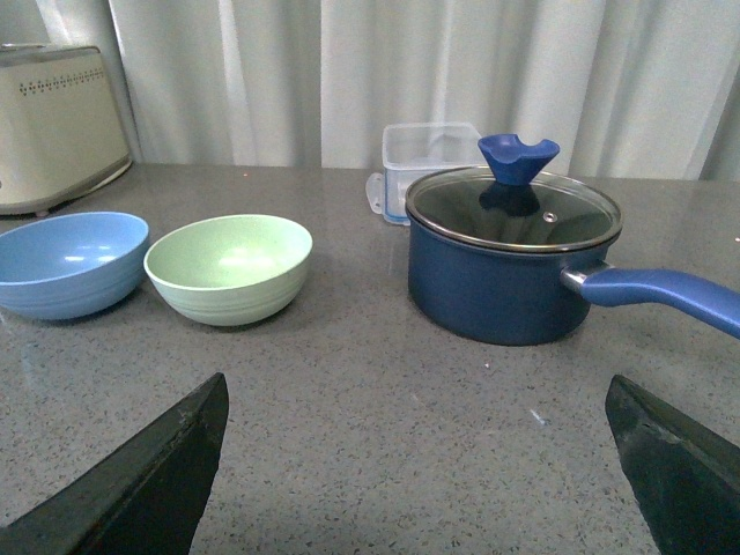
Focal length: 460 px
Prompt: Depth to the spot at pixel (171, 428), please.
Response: 79 millimeters.

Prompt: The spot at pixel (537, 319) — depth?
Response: 342 millimeters.

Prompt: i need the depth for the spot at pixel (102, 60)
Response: 671 millimeters.

